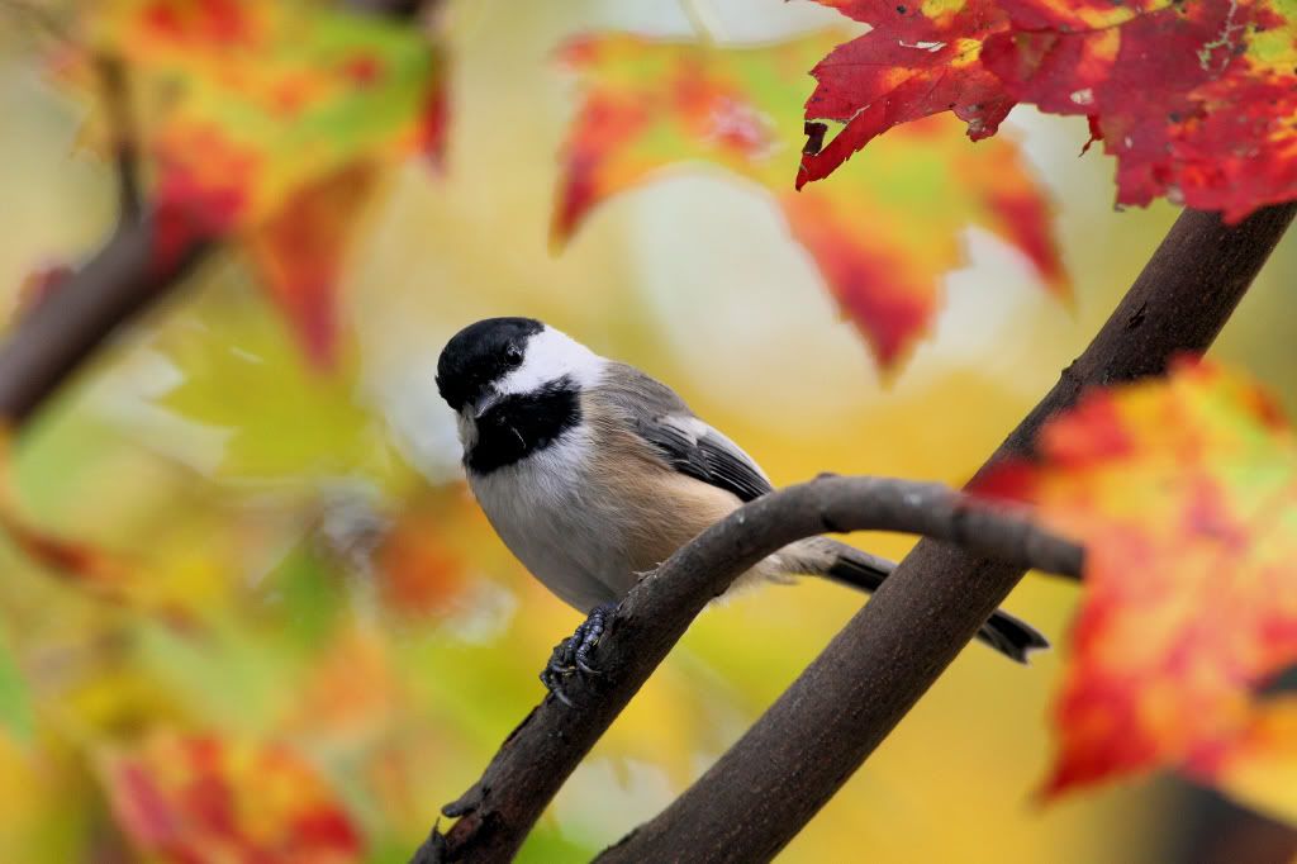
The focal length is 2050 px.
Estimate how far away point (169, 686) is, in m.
0.408
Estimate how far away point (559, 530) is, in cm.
39.5
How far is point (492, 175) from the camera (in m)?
0.538
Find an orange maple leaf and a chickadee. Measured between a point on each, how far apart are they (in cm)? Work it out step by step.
Orange maple leaf: at (760, 145), depth: about 35.5 cm
Chickadee: at (613, 474), depth: about 40.1 cm
Gap in the image plane: about 6.4 cm
Depth gap = 40.1 - 35.5 = 4.6 cm
Straight-line distance = sqrt(gap in the image plane^2 + depth gap^2) = sqrt(6.4^2 + 4.6^2) = 7.9 cm
